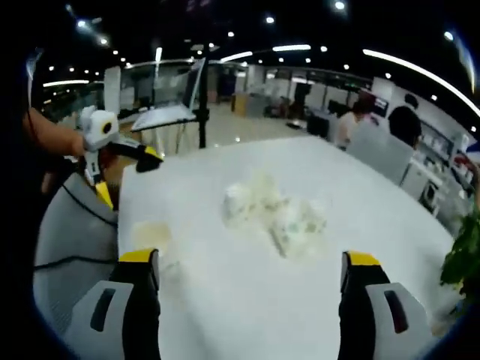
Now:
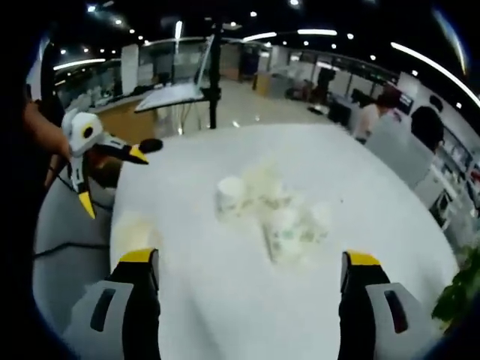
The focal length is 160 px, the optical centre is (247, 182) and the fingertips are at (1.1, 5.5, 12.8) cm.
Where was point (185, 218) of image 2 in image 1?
[195, 225]
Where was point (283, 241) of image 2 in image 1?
[290, 234]
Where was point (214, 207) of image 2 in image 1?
[221, 214]
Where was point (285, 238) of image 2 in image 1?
[291, 231]
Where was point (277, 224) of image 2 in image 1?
[282, 220]
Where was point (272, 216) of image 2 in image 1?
[276, 215]
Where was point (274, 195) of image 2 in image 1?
[275, 198]
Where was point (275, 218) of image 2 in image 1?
[280, 215]
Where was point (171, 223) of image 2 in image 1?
[182, 229]
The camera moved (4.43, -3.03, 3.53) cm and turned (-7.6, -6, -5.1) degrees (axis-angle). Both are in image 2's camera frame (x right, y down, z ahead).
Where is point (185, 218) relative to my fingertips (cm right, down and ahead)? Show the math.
Same point in image 1: (195, 225)
Lens distortion: small
Without the rotation = (195, 225) rotated by (7.6, 6, 5.1) degrees = (212, 198)
Parallax in x = 212 - 185 = 27 px
Pixels from centre = 212 - 247 = -35 px
Depth = (focal length * move right - pixels from centre * move ahead) / parallax = (160 * 4.43 - (-35) * 3.53) / 27 = (708.8 - (-123.55)) / 27 = 832.35 / 27 = 30.8 cm
Right of the camera ≈ -13.0 cm
Down from the camera ≈ 7.6 cm
Offset = (right, down, depth) - fingertips = (-13.0, 7.6, 30.8) - (1.1, 5.5, 12.8) = (-14.1, 2.1, 18.0) cm
Is that point where the fingertips would close? no
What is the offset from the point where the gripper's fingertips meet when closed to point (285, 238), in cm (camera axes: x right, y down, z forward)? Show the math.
Same point in image 1: (291, 231)
Lens distortion: small
Without the rotation = (291, 231) rotated by (7.6, 6, 5.1) degrees = (304, 214)
Parallax in y = 214 - 238 = -24 px
Pixels from centre = 214 - 182 = 32 px
Depth = (focal length * move down - pixels from centre * move ahead) / parallax = (160 * (-3.03) - 32 * 3.53) / (-24) = (-484.8 - 112.96) / (-24) = -597.76 / (-24) = 24.9 cm
Right of the camera ≈ 6.2 cm
Down from the camera ≈ 9.4 cm
Offset = (right, down, depth) - fingertips = (6.2, 9.4, 24.9) - (1.1, 5.5, 12.8) = (5.1, 3.9, 12.1) cm
Is that point where the fingertips would close? no
